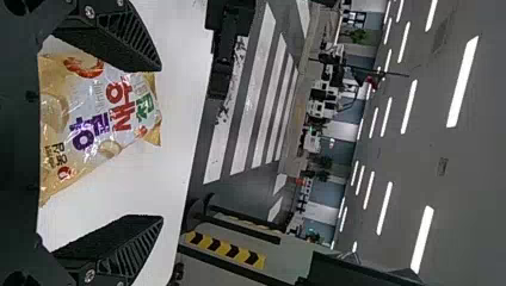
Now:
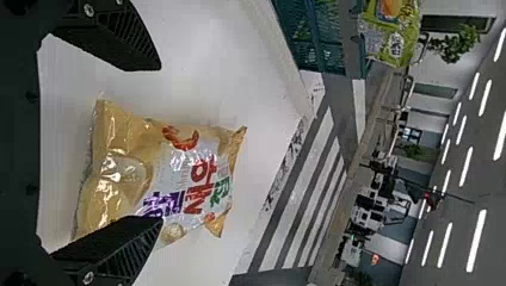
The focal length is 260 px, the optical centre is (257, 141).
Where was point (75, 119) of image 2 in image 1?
out of view
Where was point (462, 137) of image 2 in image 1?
[401, 14]
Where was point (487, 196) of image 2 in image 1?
[418, 67]
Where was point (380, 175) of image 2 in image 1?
[329, 66]
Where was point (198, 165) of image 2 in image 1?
[111, 88]
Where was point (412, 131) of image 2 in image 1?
[357, 15]
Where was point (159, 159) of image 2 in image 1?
[69, 90]
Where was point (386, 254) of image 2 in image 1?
[341, 136]
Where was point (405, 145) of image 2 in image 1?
[350, 32]
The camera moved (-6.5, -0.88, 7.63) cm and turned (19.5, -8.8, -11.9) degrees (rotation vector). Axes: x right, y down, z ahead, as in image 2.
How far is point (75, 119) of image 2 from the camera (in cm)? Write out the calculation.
In image 1: out of view, so can't triangulate
Depth by eye: about 24.5 cm
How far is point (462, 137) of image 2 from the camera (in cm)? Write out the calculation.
In image 1: (401, 14)
Lens distortion: small
With the camera's turn undone = (401, 14) rotated by (-19.5, 8.8, 11.9) degrees = (458, 139)
Parallax in x = 458 - 462 = -4 px, too small to triangulate
Depth by eye: about 923.7 cm
